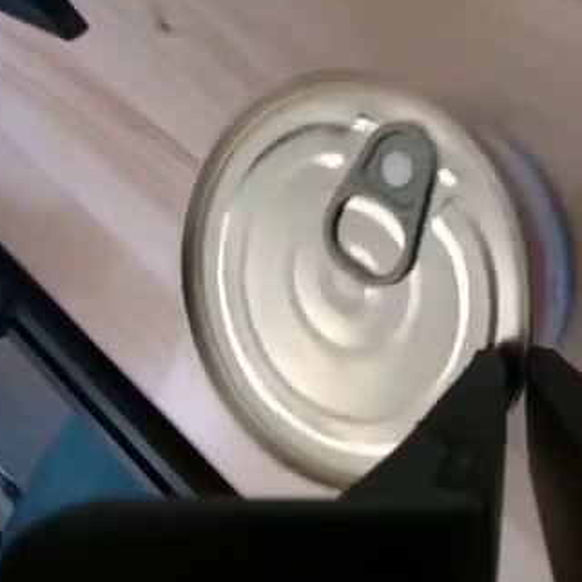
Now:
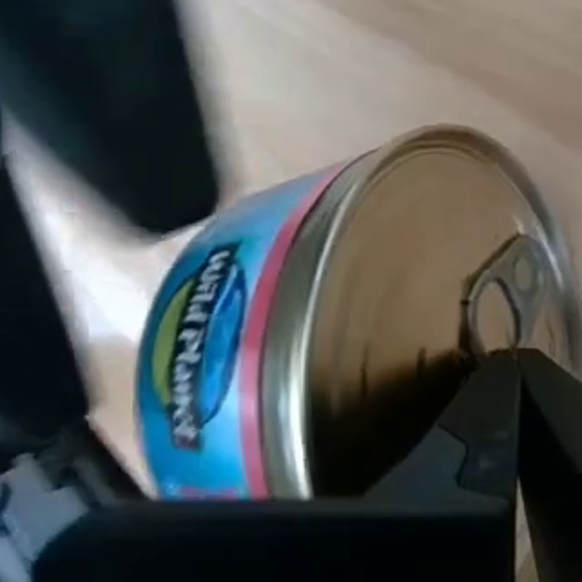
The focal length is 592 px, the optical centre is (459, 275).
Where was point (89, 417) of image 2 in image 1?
[26, 268]
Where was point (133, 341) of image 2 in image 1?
[62, 187]
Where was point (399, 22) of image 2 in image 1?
out of view
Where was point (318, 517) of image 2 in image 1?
on the gripper
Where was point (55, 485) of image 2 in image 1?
out of view
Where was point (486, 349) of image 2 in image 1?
moved
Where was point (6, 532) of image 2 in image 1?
out of view
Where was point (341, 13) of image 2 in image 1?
out of view
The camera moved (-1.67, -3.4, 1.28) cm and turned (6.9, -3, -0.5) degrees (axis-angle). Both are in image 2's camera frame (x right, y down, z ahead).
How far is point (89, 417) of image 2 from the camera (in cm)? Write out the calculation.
Same point in image 1: (26, 268)
Lens distortion: small
Without the rotation = (26, 268) rotated by (-6.9, 3, 0.5) degrees = (70, 335)
Shift in y = 335 - 417 = -82 px
Pixels from centre = 335 - 275 = 60 px
Depth = (focal length * move down - pixels from centre * move ahead) / shift = (592 * (-3.4) - 60 * 1.28) / (-82) = (-2012.8 - 76.8) / (-82) = -2089.6 / (-82) = 25.5 cm
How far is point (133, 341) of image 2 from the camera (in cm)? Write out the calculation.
Same point in image 1: (62, 187)
Lens distortion: small
Without the rotation = (62, 187) rotated by (-6.9, 3, 0.5) degrees = (110, 257)
Shift in y = 257 - 341 = -84 px
Pixels from centre = 257 - 275 = -18 px
Depth = (focal length * move down - pixels from centre * move ahead) / shift = (592 * (-3.4) - (-18) * 1.28) / (-84) = (-2012.8 - (-23.04)) / (-84) = -1989.76 / (-84) = 23.7 cm
